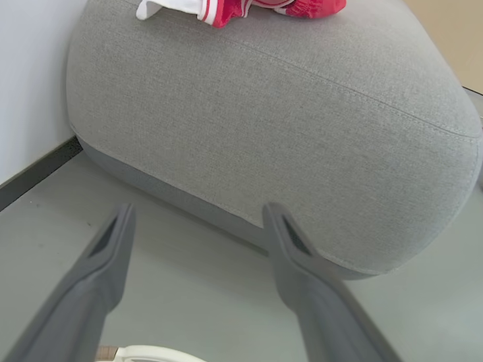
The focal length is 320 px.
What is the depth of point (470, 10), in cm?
151.8
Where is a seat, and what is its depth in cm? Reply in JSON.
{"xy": [284, 130], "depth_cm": 36.9}
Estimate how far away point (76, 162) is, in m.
0.580
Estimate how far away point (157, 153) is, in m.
0.448
